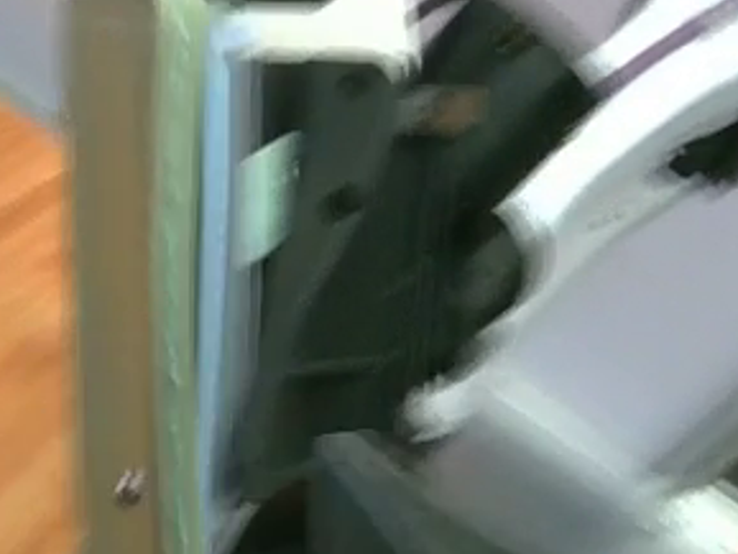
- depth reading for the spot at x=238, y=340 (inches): 9.2
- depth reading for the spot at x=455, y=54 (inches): 14.3
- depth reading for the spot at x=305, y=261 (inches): 9.9
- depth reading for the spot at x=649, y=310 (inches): 36.5
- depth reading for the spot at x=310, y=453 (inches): 10.4
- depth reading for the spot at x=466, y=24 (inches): 14.3
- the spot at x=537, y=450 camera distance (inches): 37.7
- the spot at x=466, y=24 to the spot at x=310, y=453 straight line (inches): 6.4
